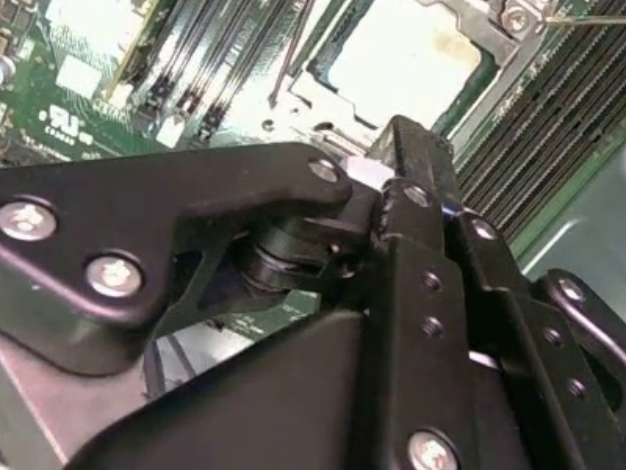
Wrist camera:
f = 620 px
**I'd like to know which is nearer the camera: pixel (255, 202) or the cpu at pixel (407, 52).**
It's pixel (255, 202).

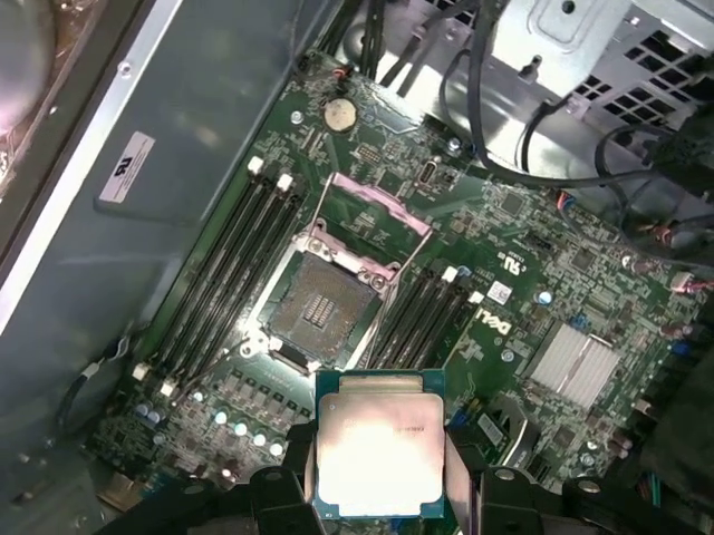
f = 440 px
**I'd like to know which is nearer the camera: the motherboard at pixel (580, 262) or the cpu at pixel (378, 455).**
It's the cpu.

